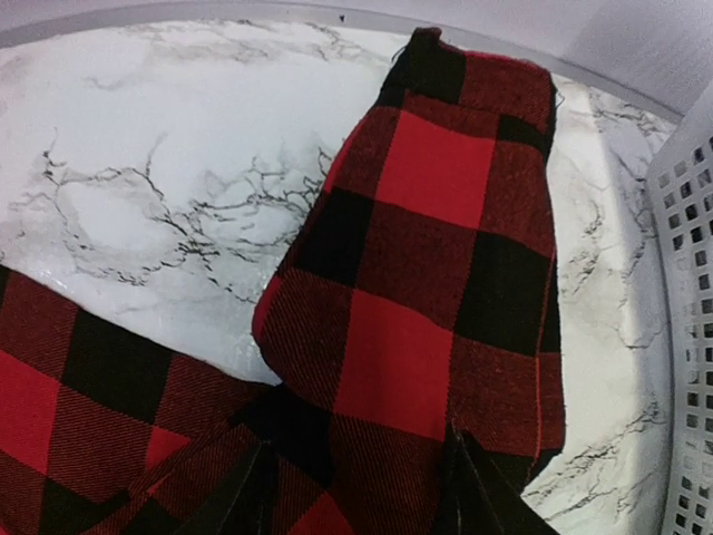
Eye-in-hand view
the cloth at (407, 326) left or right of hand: Right.
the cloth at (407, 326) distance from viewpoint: 117 mm.
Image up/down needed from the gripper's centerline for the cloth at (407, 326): Up.
